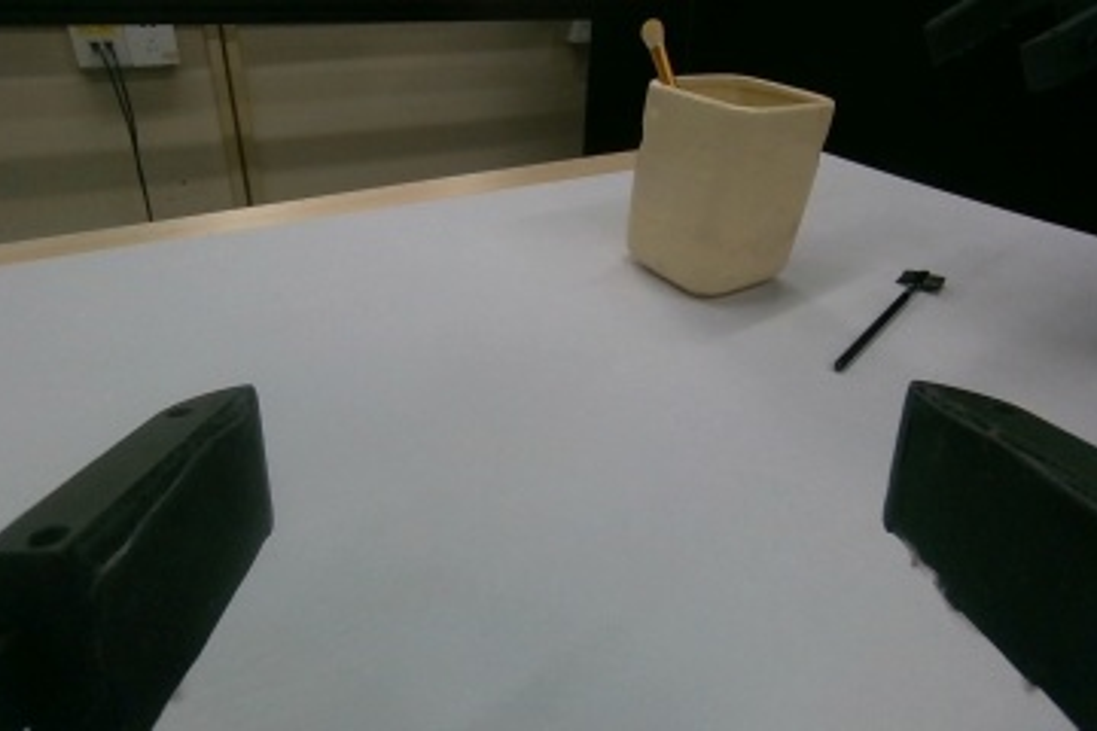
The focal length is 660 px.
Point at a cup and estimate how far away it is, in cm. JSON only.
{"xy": [732, 129], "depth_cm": 33.6}
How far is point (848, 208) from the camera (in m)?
0.55
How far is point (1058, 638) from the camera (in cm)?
6.7
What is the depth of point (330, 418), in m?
0.28
